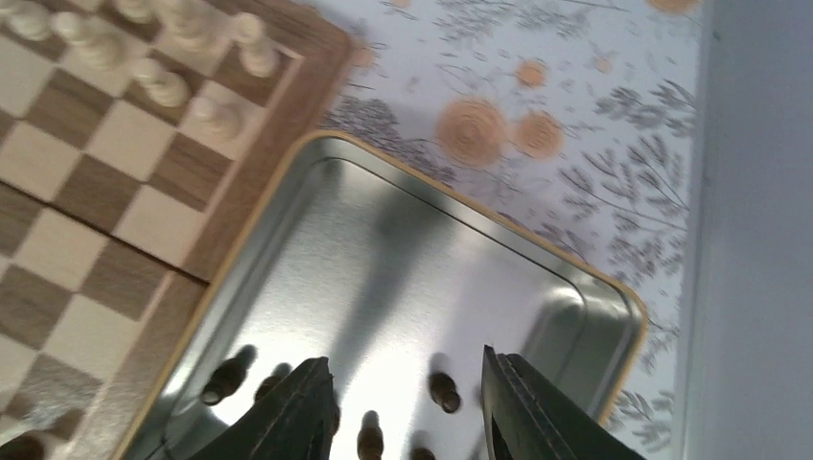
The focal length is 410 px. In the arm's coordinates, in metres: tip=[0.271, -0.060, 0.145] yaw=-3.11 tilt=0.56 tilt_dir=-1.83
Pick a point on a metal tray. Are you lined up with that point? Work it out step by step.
Metal tray: at (382, 277)
Spot straight below the gripper: (377, 317)
Gap right in the image ~ 0.002 m
Gap up in the image ~ 0.022 m
Image right, in the arm's axes = (cos(yaw), sin(yaw)) = (cos(-3.11), sin(-3.11)) = (-1.000, -0.032)
Image up, in the arm's axes = (-sin(yaw), cos(yaw)) = (0.032, -1.000)
Move = gap right * image right + gap up * image up = 0.002 * (-1.000, -0.032) + 0.022 * (0.032, -1.000) = (-0.001, -0.022) m
Target = tip + move = (0.271, -0.060) + (-0.001, -0.022) = (0.270, -0.082) m
Distance to move = sqrt((-0.001)**2 + (-0.022)**2) = 0.022 m
Lined up (within 0.02 m)? 0.022 >= 0.02, so no
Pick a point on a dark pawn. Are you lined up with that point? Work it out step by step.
Dark pawn: at (441, 383)
Spot straight below the gripper: (377, 317)
Gap right in the image ~ 0.033 m
Gap up in the image ~ -0.034 m
Image right, in the arm's axes = (cos(yaw), sin(yaw)) = (cos(-3.11), sin(-3.11)) = (-1.000, -0.032)
Image up, in the arm's axes = (-sin(yaw), cos(yaw)) = (0.032, -1.000)
Move = gap right * image right + gap up * image up = 0.033 * (-1.000, -0.032) + (-0.034) * (0.032, -1.000) = (-0.034, 0.033) m
Target = tip + move = (0.271, -0.060) + (-0.034, 0.033) = (0.237, -0.027) m
Distance to move = sqrt((-0.034)**2 + 0.033**2) = 0.047 m
Lined up (within 0.02 m)? 0.047 >= 0.02, so no
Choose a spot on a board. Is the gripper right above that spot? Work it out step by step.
Board: at (130, 192)
Spot straight below the gripper: (377, 317)
Gap right in the image ~ -0.118 m
Gap up in the image ~ 0.063 m
Image right, in the arm's axes = (cos(yaw), sin(yaw)) = (cos(-3.11), sin(-3.11)) = (-1.000, -0.032)
Image up, in the arm's axes = (-sin(yaw), cos(yaw)) = (0.032, -1.000)
Move = gap right * image right + gap up * image up = -0.118 * (-1.000, -0.032) + 0.063 * (0.032, -1.000) = (0.120, -0.059) m
Target = tip + move = (0.271, -0.060) + (0.120, -0.059) = (0.391, -0.119) m
Distance to move = sqrt(0.120**2 + (-0.059)**2) = 0.134 m
Lined up (within 0.02 m)? 0.134 >= 0.02, so no
